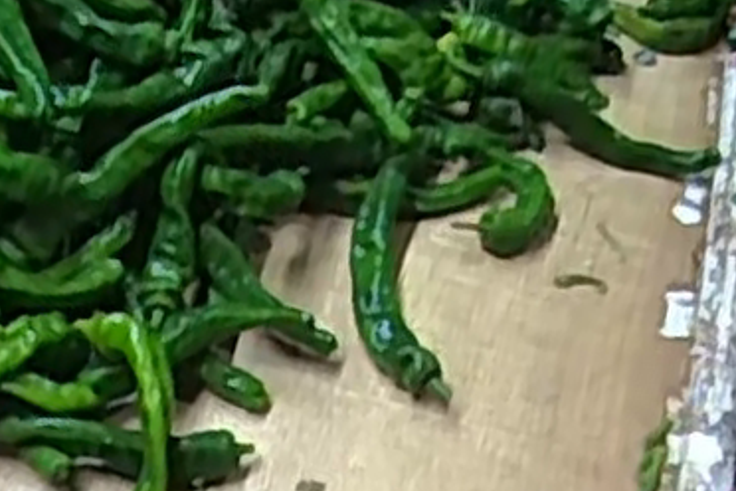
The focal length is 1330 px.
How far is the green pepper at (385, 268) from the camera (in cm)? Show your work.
Endpoints: (388, 160), (438, 404)
Real size: about 13.4 cm
Size in pixels = sqrt((438 - 388)^2 + (404 - 160)^2) = 249 px
Distance = focal length * real size / size in pixels = 1330 * 13.4 / 249 = 71.6 cm
